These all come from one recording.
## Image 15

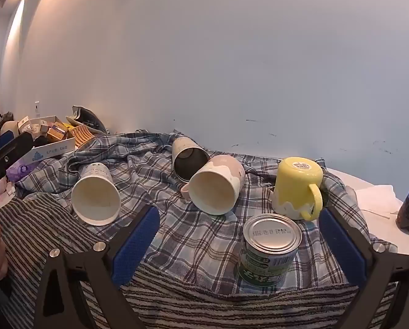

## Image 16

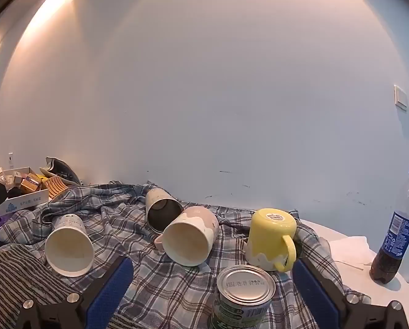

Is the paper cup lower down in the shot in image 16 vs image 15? Yes
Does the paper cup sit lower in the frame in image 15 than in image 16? No
